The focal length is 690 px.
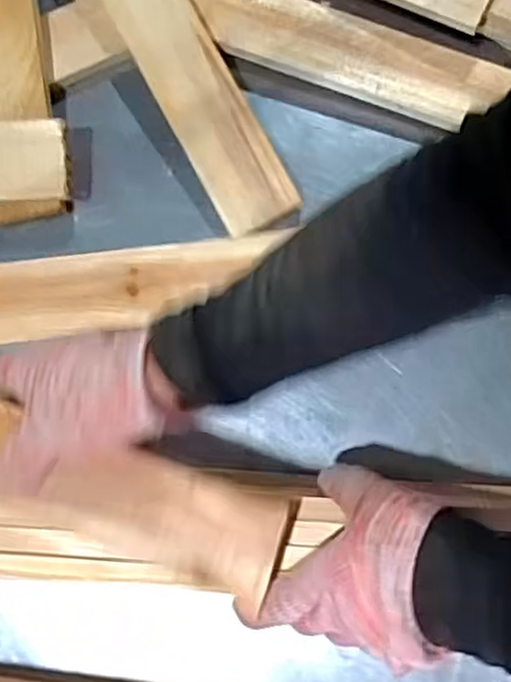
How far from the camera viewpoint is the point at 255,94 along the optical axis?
542 millimetres

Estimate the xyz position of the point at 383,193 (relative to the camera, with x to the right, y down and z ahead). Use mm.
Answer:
(60, -69, 315)

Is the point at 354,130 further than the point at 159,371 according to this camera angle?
Yes

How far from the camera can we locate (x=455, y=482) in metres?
0.488

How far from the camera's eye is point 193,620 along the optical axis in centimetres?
51.5

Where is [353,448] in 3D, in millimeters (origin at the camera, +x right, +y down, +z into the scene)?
(70, 74, 502)

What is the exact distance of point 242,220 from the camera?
51.4cm

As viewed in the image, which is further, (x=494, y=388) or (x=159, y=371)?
(x=494, y=388)

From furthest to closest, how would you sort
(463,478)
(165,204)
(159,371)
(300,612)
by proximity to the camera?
(165,204)
(463,478)
(300,612)
(159,371)

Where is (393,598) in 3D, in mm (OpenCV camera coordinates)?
(73, 132, 376)

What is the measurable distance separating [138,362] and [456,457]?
24.8 cm

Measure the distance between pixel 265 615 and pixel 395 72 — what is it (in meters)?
0.388

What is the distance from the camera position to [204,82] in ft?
1.694

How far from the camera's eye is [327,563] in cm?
40.4

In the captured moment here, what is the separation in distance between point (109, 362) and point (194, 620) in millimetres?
226

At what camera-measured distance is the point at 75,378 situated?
38.8 centimetres

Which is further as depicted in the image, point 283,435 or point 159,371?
point 283,435

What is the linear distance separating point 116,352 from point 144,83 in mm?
250

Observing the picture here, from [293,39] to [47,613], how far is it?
1.483ft

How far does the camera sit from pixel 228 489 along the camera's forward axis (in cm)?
41.5

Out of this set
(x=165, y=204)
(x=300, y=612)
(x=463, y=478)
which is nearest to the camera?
(x=300, y=612)

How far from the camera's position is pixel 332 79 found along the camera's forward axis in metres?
0.520

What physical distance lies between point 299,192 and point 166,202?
0.106 meters
